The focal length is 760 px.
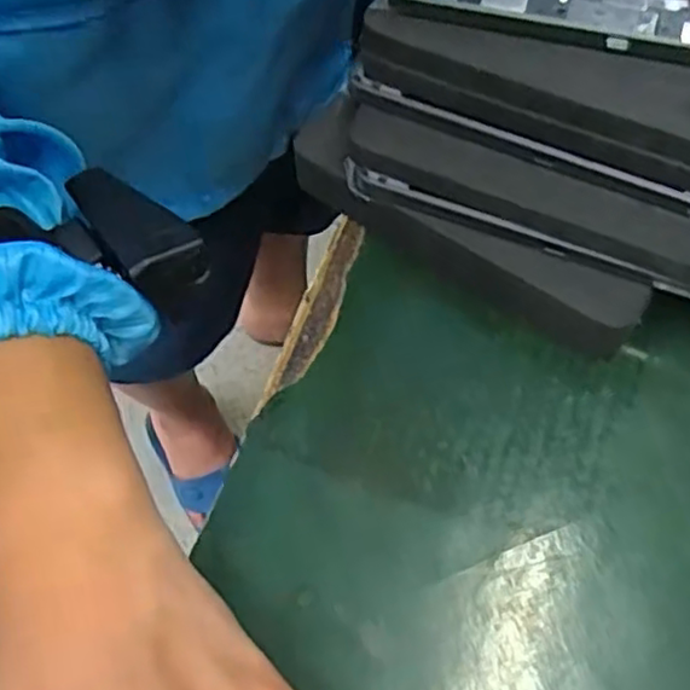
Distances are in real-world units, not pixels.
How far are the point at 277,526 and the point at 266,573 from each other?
1.6 cm

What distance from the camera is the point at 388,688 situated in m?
0.242

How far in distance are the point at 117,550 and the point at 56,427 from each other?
0.157 feet

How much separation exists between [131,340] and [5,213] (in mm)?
62

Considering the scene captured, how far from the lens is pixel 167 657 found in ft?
0.662

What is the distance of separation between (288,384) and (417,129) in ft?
0.357

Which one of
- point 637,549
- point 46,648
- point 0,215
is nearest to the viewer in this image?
point 46,648

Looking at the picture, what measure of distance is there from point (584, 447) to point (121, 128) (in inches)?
10.82

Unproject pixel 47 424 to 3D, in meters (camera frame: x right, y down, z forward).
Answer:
(-0.093, 0.026, 0.248)

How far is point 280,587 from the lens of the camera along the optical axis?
0.249 metres

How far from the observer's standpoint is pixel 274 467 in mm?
271

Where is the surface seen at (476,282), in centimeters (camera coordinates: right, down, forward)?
(5.3, -2.4, 30.1)

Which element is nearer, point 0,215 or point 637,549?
point 637,549

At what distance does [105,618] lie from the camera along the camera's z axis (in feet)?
0.681

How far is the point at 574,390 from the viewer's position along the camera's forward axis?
28.0 centimetres

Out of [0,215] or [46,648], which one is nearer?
[46,648]

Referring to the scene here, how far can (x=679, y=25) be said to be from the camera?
0.873ft

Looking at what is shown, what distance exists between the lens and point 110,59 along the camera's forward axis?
35.7cm

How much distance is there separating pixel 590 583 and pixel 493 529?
3.6 centimetres

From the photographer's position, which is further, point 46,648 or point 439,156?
point 439,156

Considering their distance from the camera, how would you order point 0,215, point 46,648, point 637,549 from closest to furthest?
point 46,648, point 637,549, point 0,215

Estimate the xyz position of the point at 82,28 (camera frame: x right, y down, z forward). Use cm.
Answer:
(-11.1, -13.4, 33.6)

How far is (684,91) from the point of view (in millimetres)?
256
